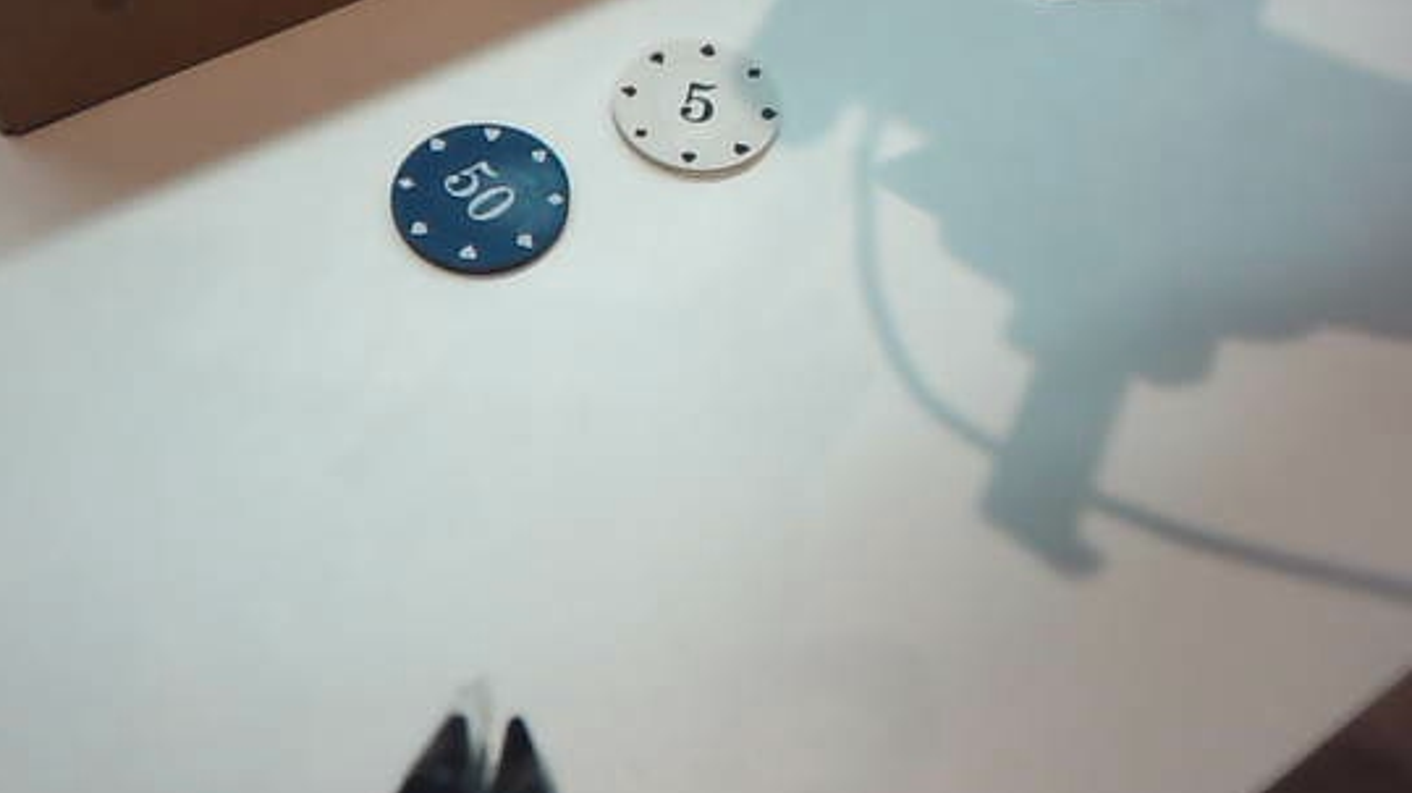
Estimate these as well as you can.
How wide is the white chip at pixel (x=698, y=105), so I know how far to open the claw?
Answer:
around 1.5 inches
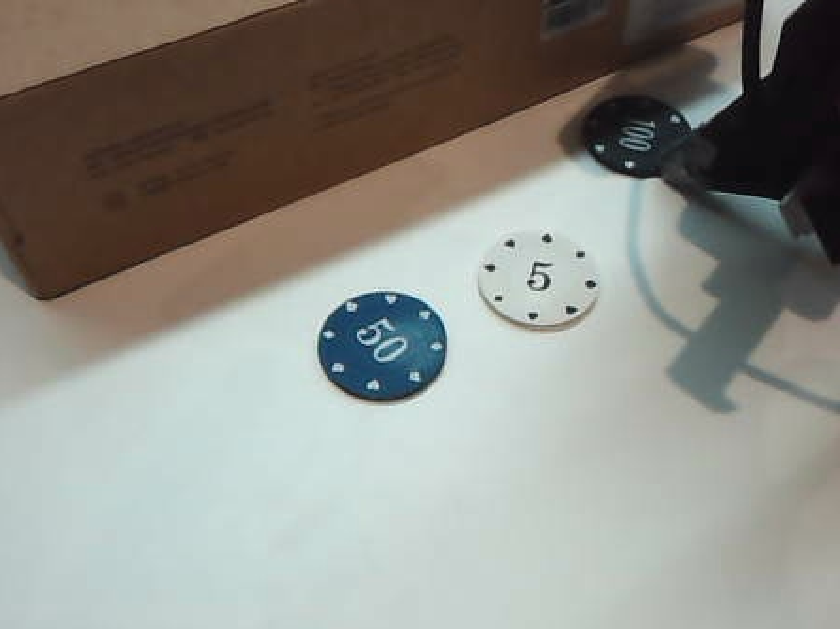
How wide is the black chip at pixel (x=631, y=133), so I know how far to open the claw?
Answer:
around 1.2 inches
